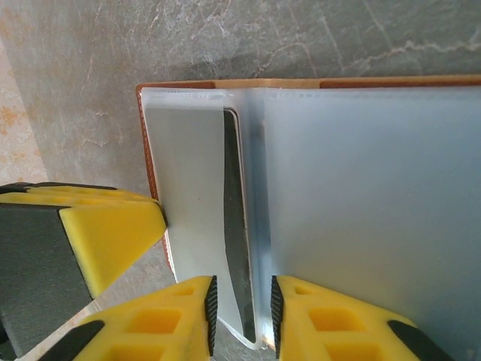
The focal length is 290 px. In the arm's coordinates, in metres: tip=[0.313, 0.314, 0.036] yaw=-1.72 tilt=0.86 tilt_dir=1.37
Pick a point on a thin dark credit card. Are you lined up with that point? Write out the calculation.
Thin dark credit card: pixel (234, 226)
Where the gripper would land if lowered vertically: (251, 284)
Gap right in the image ≈ -0.007 m
Gap up in the image ≈ 0.019 m
Image right, in the arm's axes = (cos(yaw), sin(yaw)) = (cos(-1.72), sin(-1.72)) = (-0.149, -0.989)
Image up, in the arm's axes = (-sin(yaw), cos(yaw)) = (0.989, -0.149)
Move = gap right × image right + gap up × image up = -0.007 × (-0.149, -0.989) + 0.019 × (0.989, -0.149) = (0.020, 0.004) m
New position = tip + move = (0.313, 0.314) + (0.020, 0.004) = (0.333, 0.318) m
Length of the move = √(0.020² + 0.004²) = 0.02040 m
Lined up (within 0.02 m)? 0.02040 ≥ 0.02, so no
